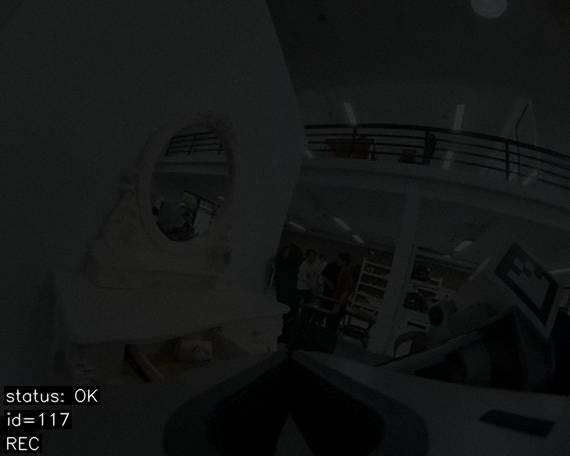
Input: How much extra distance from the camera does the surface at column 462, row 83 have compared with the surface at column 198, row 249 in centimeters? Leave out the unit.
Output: 181.2
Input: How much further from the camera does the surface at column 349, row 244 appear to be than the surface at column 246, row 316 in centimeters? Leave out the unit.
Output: 472.9
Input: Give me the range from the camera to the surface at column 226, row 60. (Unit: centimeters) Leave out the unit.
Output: 96.7
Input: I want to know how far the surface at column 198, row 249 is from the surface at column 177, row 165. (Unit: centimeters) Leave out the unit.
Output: 40.8
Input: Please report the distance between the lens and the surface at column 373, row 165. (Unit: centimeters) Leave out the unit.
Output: 313.8
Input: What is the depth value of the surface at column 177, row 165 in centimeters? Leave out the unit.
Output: 89.6
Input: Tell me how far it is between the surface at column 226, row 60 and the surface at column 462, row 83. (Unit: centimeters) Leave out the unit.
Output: 429.4
